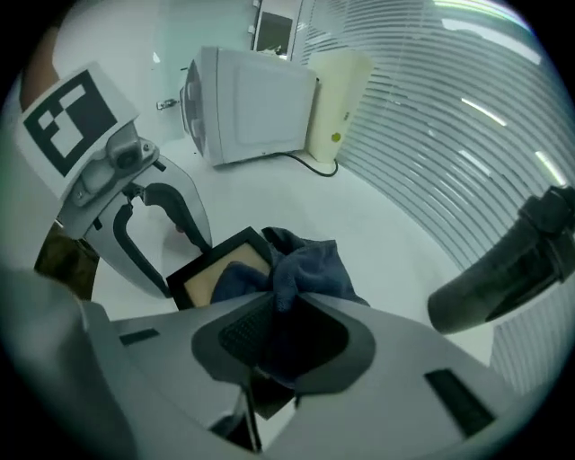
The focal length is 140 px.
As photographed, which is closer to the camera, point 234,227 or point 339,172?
point 234,227

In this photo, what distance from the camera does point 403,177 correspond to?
10.22 inches

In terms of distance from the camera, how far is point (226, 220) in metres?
0.190

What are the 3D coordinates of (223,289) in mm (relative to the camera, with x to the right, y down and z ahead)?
(-62, 60, 116)

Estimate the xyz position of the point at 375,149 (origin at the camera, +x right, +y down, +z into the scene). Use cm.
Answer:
(23.6, -21.1, 30.1)

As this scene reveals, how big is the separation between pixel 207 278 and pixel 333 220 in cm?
19.5

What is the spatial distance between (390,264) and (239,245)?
211mm

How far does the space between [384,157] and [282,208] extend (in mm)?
308

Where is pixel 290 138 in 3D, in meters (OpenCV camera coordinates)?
(0.007, -0.252, 0.345)

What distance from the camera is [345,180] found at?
0.328 meters

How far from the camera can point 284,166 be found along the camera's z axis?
334 millimetres

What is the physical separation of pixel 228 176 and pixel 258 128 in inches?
5.25

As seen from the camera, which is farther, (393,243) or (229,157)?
(229,157)

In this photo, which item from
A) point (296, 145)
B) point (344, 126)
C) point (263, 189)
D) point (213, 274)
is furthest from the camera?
point (296, 145)

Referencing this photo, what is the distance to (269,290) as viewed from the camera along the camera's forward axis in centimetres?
10.8

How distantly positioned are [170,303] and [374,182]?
18.97 inches

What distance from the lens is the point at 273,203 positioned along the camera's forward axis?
22.8 centimetres

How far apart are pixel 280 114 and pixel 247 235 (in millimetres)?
312

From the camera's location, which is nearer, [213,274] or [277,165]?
[213,274]

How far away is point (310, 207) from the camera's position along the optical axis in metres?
0.233

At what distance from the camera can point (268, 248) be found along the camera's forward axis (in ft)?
0.505

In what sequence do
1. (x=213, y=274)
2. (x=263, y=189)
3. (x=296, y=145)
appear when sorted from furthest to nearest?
(x=296, y=145) → (x=263, y=189) → (x=213, y=274)

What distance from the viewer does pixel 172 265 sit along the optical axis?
13.0cm
